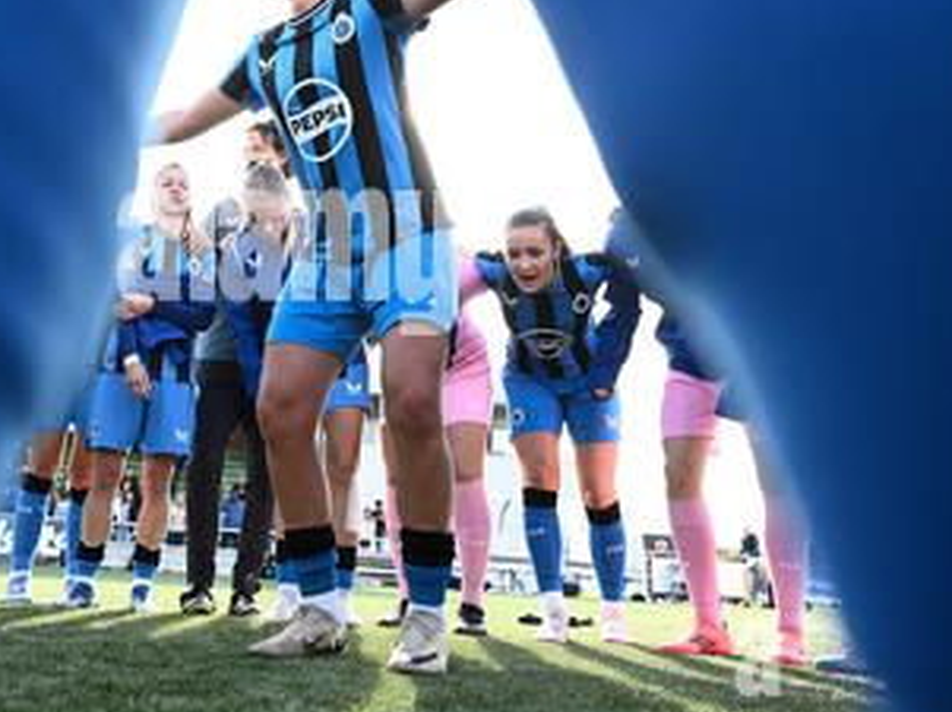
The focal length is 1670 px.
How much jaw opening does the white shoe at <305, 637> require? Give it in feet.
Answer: approximately 0.3 feet
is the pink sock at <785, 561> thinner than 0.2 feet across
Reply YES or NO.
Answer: NO
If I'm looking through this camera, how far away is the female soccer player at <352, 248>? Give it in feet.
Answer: approximately 11.0 feet
